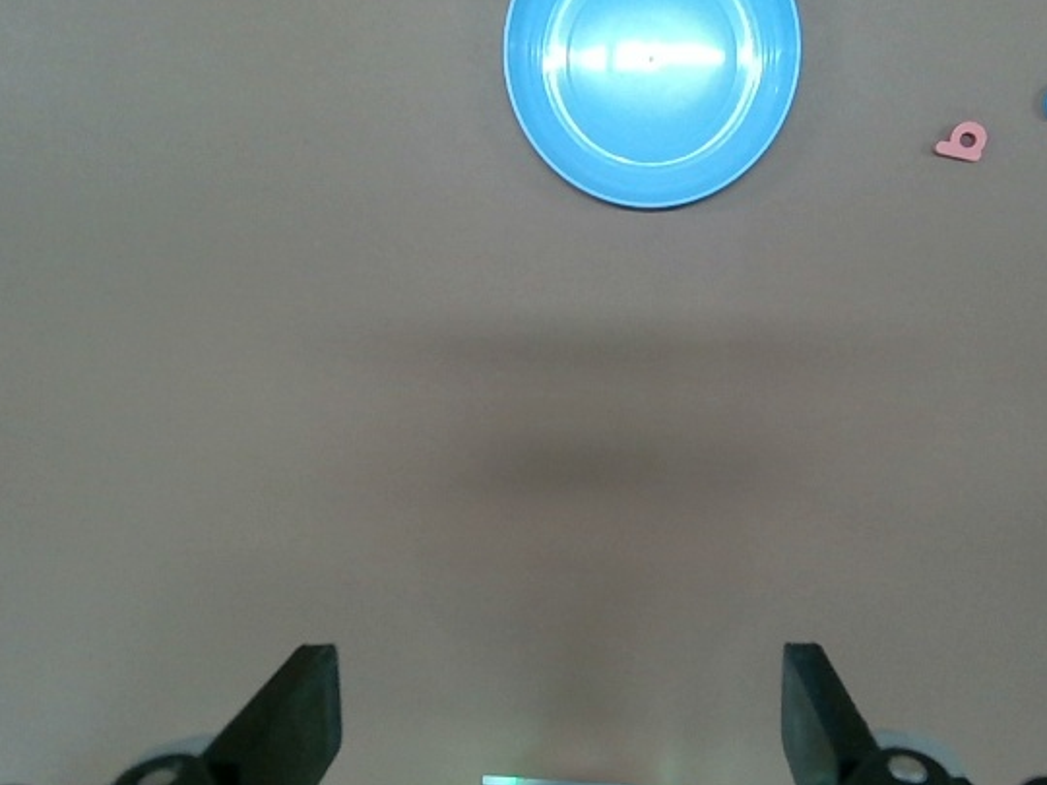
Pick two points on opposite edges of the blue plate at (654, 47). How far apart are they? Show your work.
Physical span ≈ 19.6 cm
Opposite edges: (505, 55), (799, 55)
Apparent span = 799 - 505 = 294 px
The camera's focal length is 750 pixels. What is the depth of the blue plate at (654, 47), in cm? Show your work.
Depth = focal length * physical span / apparent span = 750 * 19.6 / 294 = 50.0 cm
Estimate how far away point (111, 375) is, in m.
0.594
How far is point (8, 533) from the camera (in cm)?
63.5
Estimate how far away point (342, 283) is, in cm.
56.8
